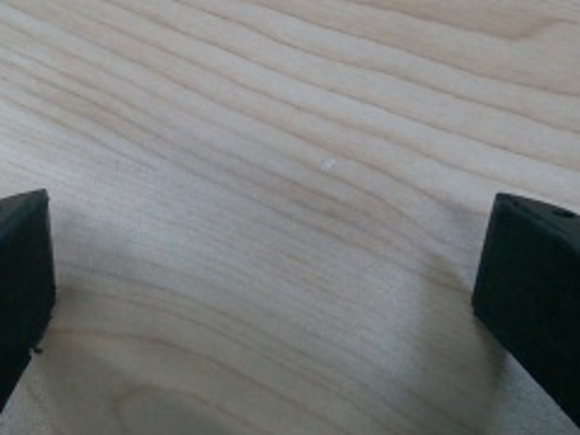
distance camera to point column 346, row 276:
4 in
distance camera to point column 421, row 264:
4 in
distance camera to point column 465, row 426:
4 in
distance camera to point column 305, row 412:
4 in
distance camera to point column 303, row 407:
4 in
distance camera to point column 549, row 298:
3 in
